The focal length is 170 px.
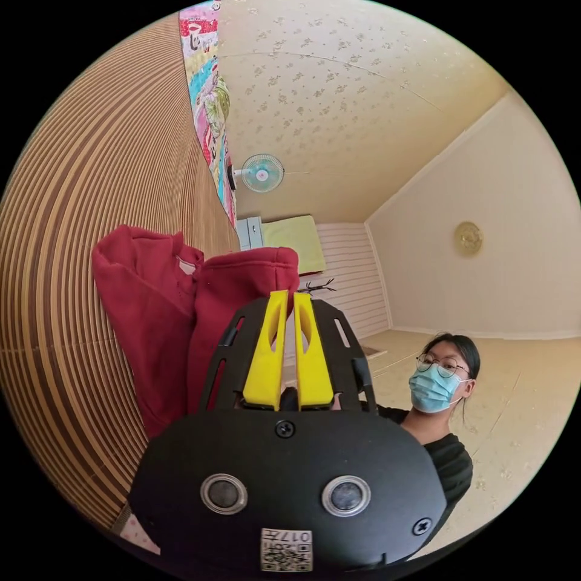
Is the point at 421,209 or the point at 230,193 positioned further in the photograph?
the point at 421,209

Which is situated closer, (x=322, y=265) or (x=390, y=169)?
(x=390, y=169)

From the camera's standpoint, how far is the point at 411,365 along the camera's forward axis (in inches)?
75.32

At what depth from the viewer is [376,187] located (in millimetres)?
2601

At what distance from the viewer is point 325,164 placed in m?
2.006

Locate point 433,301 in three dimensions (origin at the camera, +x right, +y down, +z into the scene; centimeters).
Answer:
(258.0, 9.4, 249.5)

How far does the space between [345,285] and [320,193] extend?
6.972 feet

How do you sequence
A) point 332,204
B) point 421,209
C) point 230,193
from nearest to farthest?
1. point 230,193
2. point 421,209
3. point 332,204

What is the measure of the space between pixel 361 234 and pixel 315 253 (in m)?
1.666

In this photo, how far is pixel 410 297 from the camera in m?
3.095

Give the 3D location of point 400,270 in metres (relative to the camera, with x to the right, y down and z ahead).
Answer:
(2.354, -0.558, 3.236)

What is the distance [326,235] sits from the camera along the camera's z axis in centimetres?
394.4

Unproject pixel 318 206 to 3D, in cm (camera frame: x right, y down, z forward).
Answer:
(53.1, -182.7, 314.5)

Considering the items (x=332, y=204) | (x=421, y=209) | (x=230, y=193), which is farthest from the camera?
(x=332, y=204)

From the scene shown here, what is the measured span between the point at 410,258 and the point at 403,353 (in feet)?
6.134

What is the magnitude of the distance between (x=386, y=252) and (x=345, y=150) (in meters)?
2.538

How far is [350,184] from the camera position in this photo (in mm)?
2521

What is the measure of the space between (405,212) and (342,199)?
1.302 m

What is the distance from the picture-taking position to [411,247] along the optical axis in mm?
2788

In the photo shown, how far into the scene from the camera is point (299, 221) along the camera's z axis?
3391 mm

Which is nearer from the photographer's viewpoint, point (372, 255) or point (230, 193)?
point (230, 193)

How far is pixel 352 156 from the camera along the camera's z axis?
1.827 meters

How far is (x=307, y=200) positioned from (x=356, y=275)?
6.947 feet
